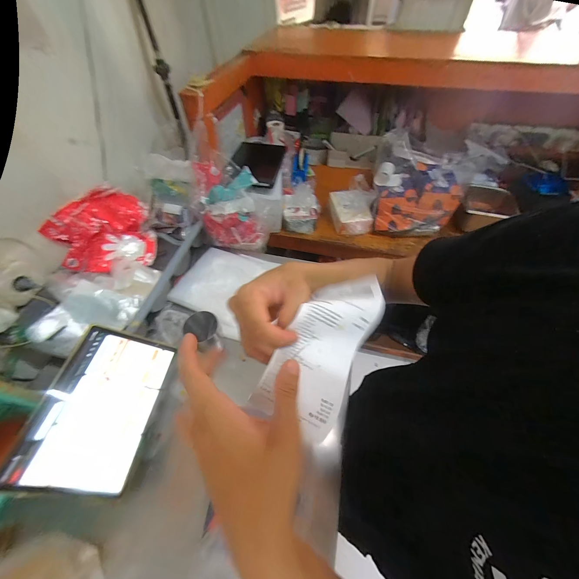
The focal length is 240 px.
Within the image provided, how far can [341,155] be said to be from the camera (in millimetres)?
1123

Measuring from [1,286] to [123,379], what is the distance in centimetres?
35.5

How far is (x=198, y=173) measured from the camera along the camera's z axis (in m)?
0.673

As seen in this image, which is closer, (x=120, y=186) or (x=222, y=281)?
(x=222, y=281)

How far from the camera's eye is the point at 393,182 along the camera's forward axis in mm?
872

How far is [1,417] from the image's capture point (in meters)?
0.488

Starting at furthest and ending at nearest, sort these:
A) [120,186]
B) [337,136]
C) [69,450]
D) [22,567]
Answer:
[337,136]
[120,186]
[69,450]
[22,567]

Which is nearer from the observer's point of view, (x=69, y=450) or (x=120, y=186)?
(x=69, y=450)

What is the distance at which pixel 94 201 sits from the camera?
2.275 ft

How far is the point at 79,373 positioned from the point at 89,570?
276 millimetres

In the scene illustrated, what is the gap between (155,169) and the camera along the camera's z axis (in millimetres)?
742

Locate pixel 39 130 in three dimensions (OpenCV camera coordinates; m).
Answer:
(-0.611, -0.389, 0.598)

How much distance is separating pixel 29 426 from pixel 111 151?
2.359ft

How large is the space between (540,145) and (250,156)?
1311mm

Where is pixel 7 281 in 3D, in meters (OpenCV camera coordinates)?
(-0.614, -0.017, 0.532)

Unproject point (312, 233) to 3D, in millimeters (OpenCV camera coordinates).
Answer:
(80, -195, 855)

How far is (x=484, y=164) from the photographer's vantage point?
3.367 feet

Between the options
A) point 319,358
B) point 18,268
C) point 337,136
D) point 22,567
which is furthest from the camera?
point 337,136

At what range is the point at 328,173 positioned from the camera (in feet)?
3.760

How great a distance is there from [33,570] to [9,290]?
0.510m

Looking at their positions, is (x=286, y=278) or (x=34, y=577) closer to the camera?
(x=286, y=278)

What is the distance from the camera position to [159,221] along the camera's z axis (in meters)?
0.794

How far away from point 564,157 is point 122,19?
1.754m
